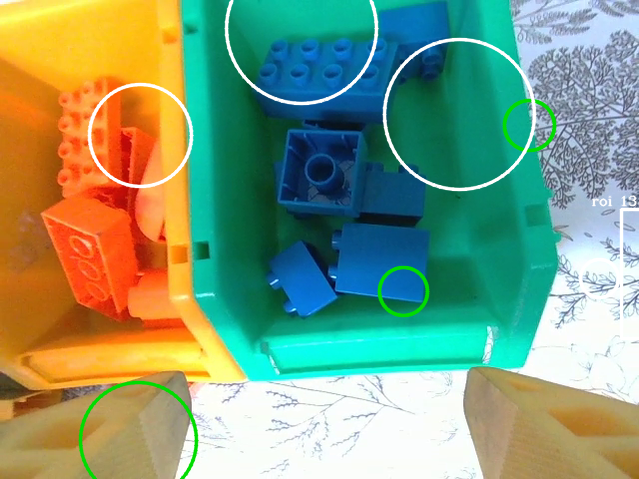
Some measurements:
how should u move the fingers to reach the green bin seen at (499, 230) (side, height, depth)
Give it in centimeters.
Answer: 6.5 centimetres to the right, then 1.4 centimetres up, then 6.3 centimetres forward
